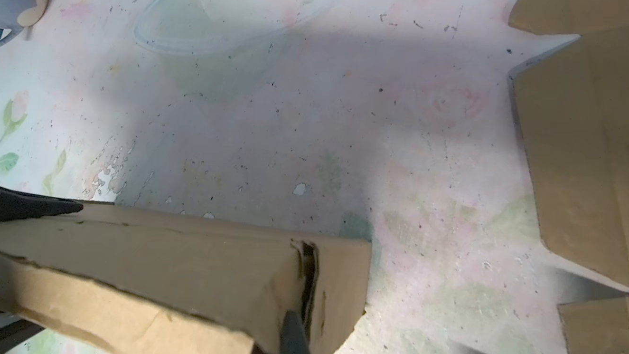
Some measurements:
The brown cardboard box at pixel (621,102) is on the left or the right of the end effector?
Right

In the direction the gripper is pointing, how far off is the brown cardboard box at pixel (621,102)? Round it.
0.14 metres

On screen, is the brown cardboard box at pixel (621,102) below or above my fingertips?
Above

